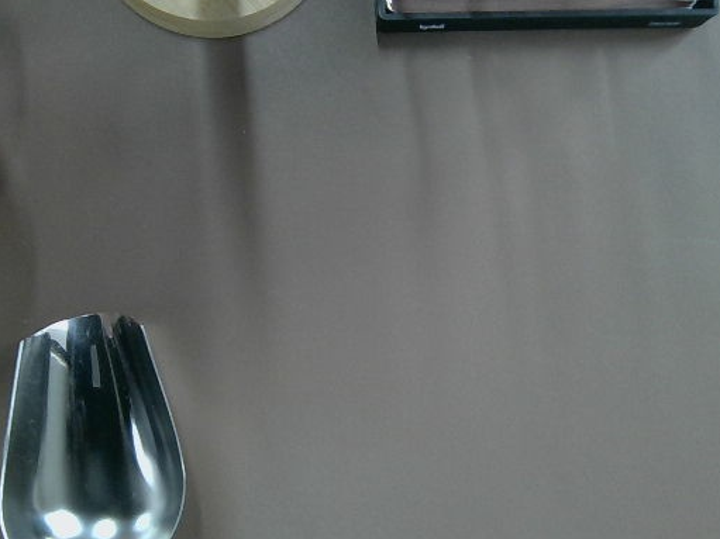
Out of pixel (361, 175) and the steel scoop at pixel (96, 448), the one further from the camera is pixel (361, 175).
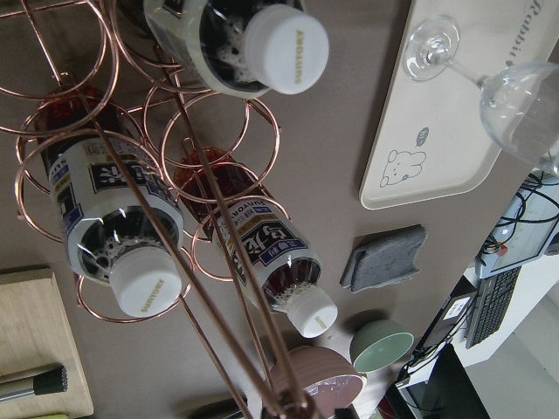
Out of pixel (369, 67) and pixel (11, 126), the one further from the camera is pixel (369, 67).
